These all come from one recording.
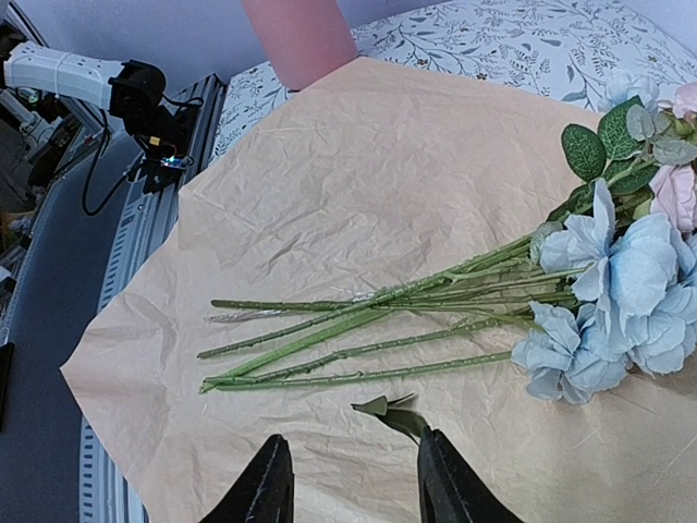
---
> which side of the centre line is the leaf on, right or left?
Right.
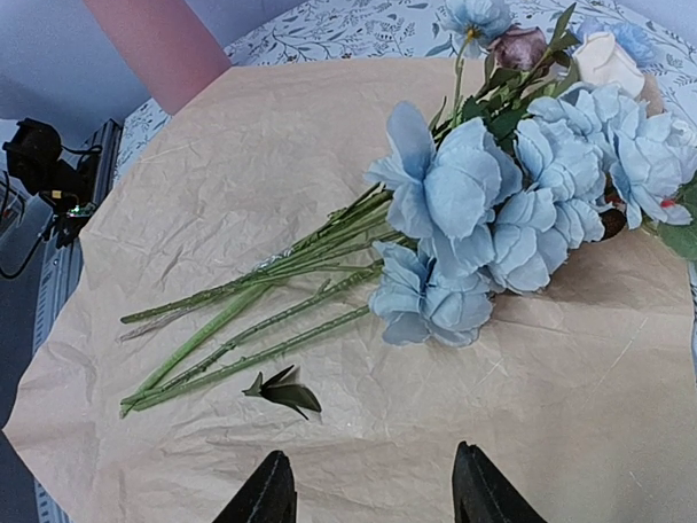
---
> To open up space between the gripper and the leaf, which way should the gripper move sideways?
Left.
